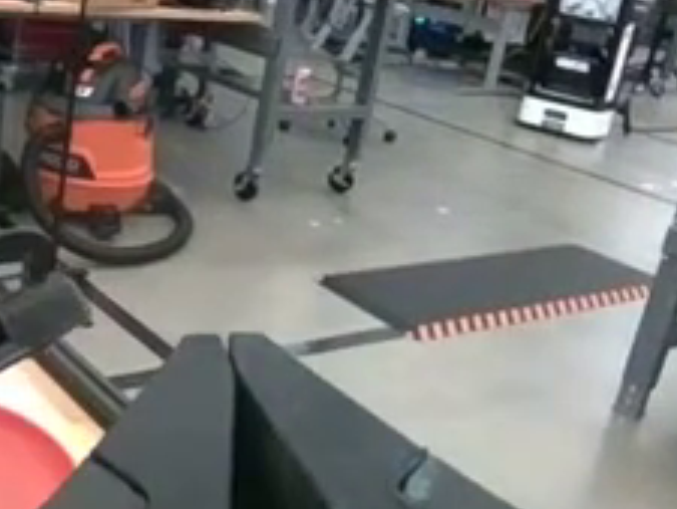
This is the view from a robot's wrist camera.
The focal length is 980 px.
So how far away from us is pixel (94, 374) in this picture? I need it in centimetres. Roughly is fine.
It's 64 centimetres away.

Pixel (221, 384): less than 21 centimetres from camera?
Yes

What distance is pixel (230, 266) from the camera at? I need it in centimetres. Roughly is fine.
Estimated at 295 centimetres.

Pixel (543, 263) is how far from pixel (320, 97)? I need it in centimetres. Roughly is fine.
The distance is about 111 centimetres.

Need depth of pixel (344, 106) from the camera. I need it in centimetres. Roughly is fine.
389 centimetres or so.

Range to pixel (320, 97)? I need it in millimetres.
The camera is 4014 millimetres from pixel (320, 97).

